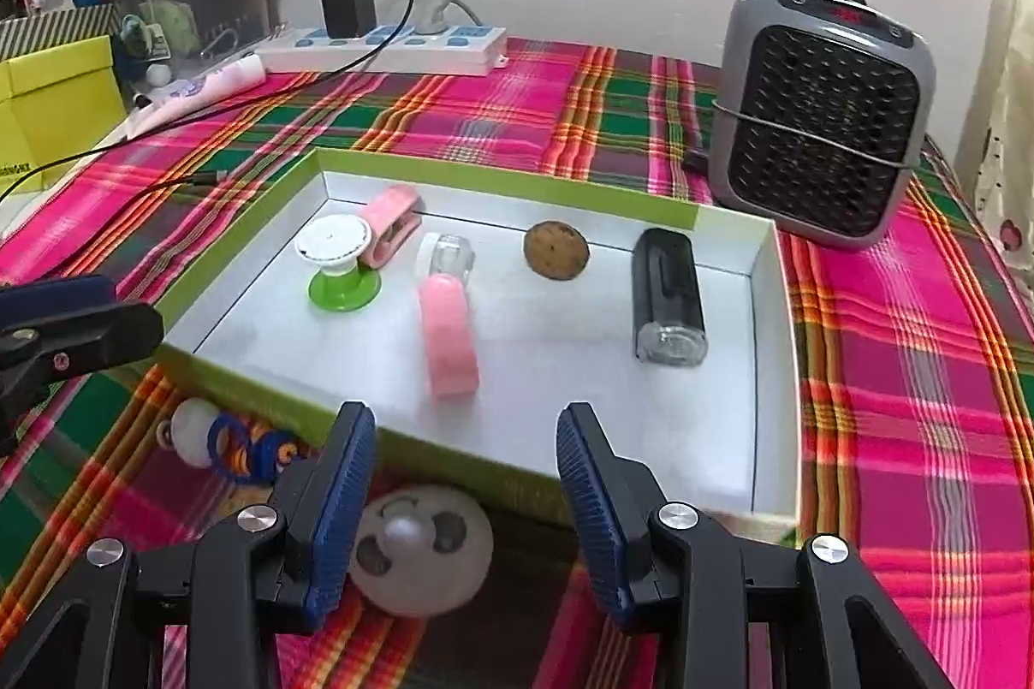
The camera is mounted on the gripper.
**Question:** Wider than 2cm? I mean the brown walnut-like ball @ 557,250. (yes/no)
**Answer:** yes

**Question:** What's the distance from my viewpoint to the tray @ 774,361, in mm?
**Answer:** roughly 173mm

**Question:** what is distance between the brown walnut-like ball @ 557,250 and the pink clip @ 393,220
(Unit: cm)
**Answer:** roughly 7.7cm

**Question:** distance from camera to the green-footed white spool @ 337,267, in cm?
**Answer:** roughly 22.1cm

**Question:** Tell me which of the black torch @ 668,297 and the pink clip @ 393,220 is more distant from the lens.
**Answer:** the pink clip

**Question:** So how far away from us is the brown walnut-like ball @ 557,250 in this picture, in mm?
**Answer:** roughly 223mm

